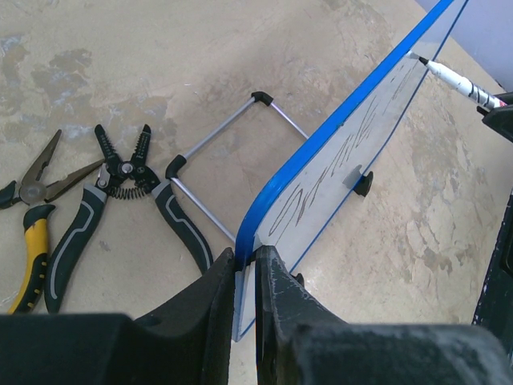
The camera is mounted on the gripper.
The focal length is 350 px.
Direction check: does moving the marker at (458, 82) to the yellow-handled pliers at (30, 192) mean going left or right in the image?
left
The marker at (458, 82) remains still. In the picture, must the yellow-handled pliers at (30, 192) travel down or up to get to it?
up
